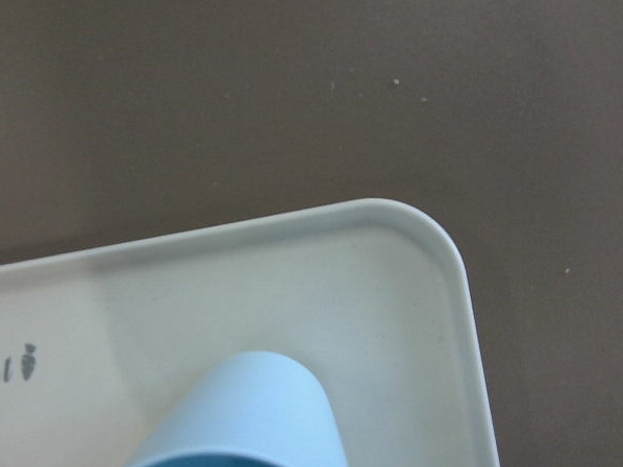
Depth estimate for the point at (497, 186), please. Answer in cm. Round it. 19 centimeters
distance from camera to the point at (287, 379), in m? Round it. 0.18 meters
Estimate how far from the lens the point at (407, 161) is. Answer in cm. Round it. 19 centimeters
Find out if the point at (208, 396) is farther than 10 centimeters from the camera yes
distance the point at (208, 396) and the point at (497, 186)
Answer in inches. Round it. 5 inches
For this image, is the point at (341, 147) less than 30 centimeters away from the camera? yes
